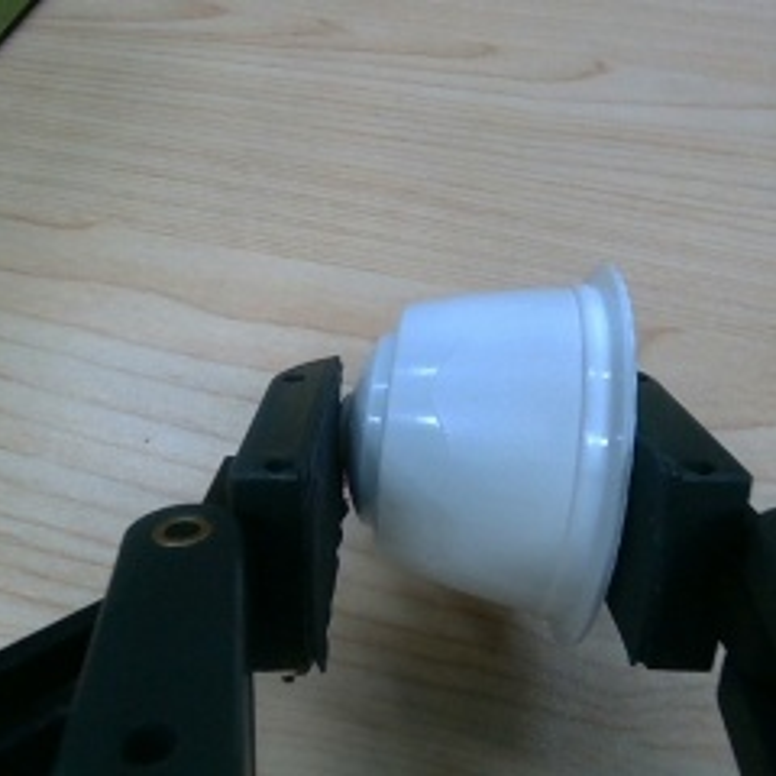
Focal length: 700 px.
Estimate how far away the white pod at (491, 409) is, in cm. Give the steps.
True size ≈ 3.9 cm
Edges: (491, 295), (491, 599)
Size in pixels = 599 - 295 = 304 px
Depth = focal length * true size / size in pixels = 700 * 3.9 / 304 = 9.0 cm
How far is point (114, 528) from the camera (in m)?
0.13
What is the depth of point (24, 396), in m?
0.14
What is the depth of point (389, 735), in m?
0.11
